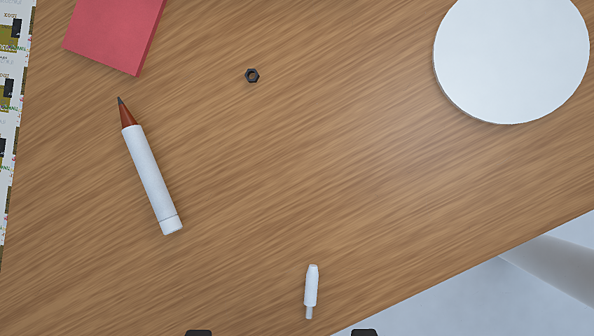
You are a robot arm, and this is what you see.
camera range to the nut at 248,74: 253 millimetres
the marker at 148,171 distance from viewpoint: 252 millimetres
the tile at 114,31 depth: 265 millimetres
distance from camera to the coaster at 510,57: 229 millimetres
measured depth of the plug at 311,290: 241 millimetres
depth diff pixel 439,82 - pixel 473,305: -583 millimetres
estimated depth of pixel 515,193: 232 millimetres
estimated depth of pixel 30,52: 280 millimetres
